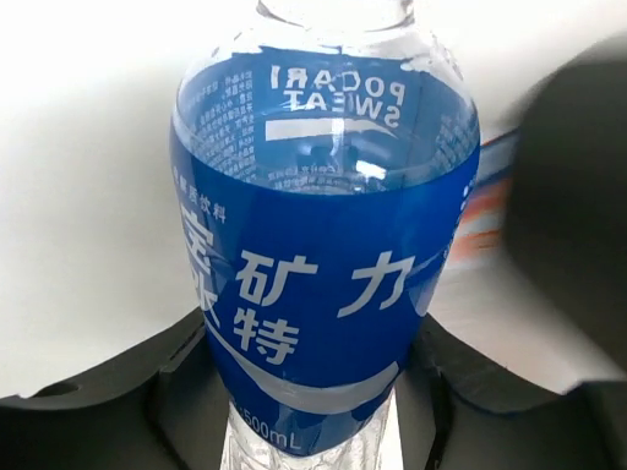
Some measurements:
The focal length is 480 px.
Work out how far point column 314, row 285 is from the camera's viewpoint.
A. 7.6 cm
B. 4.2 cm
A
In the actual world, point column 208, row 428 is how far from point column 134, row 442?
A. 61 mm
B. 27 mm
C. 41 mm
C
